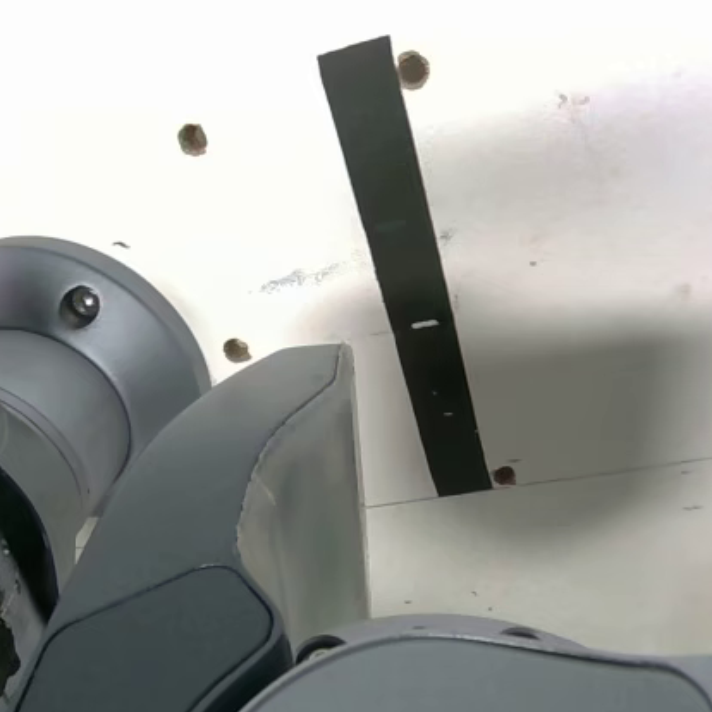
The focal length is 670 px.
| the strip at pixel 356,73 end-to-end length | 14.9 centimeters |
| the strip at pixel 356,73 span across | 2.0 centimeters |
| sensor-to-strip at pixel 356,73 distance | 17.8 centimeters |
